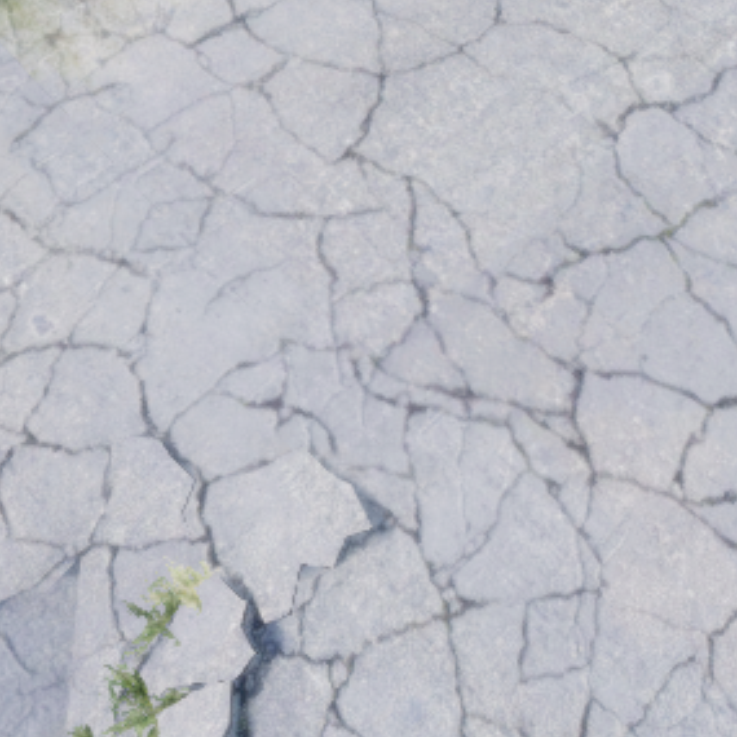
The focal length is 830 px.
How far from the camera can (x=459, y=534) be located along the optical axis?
431 centimetres

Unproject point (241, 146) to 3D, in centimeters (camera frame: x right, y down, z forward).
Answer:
(-79, -144, 521)

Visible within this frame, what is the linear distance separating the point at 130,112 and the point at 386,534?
3.12 metres

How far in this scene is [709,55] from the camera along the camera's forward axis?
17.9ft

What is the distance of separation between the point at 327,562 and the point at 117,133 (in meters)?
2.97

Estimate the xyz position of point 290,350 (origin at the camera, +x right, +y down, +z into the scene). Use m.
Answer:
(-0.41, -0.13, 4.70)

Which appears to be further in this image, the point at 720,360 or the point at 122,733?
the point at 720,360

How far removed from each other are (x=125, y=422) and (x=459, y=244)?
2.09 m

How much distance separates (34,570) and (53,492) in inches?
14.2

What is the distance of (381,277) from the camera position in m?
4.85

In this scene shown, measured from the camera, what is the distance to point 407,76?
5406mm

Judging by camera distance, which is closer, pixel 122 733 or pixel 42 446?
pixel 122 733

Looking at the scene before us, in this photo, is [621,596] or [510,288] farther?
[510,288]

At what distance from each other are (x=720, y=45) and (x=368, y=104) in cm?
262

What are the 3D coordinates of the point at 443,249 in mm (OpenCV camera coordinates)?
(465, -737, 4909)

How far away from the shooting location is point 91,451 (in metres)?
4.52

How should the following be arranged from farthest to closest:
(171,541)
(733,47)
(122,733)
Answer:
(733,47) → (171,541) → (122,733)

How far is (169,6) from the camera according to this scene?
566cm

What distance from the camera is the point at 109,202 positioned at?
16.6 feet

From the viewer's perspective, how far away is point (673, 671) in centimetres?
406

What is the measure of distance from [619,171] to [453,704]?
3201mm

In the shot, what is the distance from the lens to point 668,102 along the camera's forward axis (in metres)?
5.30

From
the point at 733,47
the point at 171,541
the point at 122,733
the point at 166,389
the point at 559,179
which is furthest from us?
the point at 733,47
